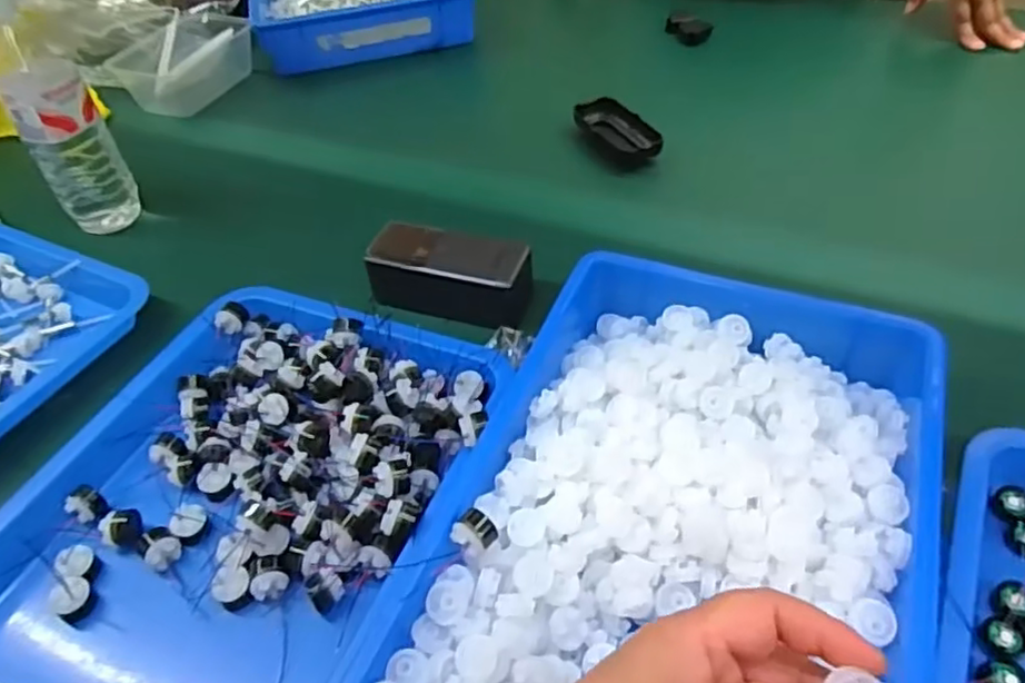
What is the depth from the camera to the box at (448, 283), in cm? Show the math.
Edges: (364, 263), (532, 289)
Actual size parallel to the image plane ≈ 13.7 cm
Size in the image = √((532 − 364)² + (289 − 263)²) = 170 px
Focal length ≈ 720 px
Depth = focal length × actual size / size in the image = 720 × 13.7 / 170 = 58.0 cm
